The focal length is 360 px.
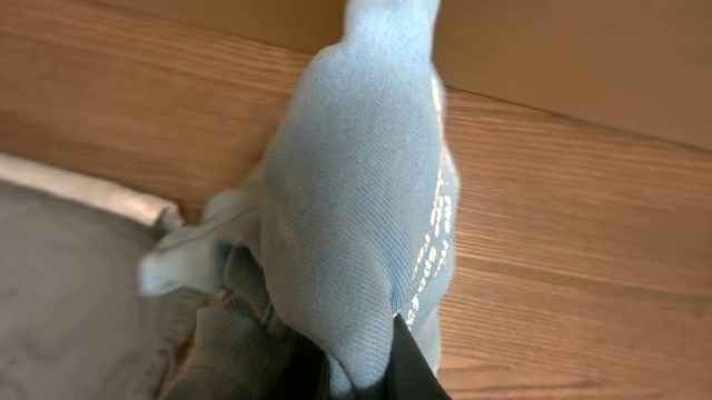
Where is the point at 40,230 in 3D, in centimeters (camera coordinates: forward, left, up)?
(23.4, 20.7, -1.9)

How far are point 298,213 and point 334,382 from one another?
0.106 ft

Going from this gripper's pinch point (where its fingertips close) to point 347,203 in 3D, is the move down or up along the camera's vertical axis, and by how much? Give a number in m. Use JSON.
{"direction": "up", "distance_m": 0.033}

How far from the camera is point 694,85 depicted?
276 millimetres

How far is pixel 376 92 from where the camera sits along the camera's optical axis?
0.279 feet

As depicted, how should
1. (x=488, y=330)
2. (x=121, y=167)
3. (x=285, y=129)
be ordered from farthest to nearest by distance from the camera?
(x=488, y=330)
(x=121, y=167)
(x=285, y=129)

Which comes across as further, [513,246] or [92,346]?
[513,246]

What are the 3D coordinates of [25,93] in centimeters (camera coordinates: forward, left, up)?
(30.8, 28.6, 9.3)

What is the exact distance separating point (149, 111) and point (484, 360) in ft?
1.239

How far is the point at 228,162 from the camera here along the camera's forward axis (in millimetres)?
323

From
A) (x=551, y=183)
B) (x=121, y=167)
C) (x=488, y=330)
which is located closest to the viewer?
(x=121, y=167)

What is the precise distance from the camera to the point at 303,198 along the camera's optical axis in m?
0.075

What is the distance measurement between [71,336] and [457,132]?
1.129 feet

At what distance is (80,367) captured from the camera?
227 millimetres

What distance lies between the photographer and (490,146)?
35.7 centimetres

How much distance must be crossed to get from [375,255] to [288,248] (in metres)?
0.017

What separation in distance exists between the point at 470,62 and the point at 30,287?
0.359 meters

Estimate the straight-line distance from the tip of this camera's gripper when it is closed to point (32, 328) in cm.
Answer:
24.5

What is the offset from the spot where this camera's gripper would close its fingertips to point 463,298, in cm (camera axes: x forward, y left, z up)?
(24.0, -9.9, -5.7)

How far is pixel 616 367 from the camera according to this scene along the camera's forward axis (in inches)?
13.60

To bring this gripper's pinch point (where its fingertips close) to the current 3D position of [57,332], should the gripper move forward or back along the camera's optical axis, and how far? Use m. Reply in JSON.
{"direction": "forward", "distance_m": 0.131}

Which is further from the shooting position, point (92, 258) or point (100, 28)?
point (100, 28)

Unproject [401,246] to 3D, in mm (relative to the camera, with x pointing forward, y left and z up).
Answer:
(76, -9, -9)

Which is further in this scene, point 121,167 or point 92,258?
point 121,167

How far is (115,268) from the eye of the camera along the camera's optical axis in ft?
0.788

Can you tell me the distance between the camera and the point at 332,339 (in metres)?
0.064

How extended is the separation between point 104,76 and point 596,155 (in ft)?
1.579
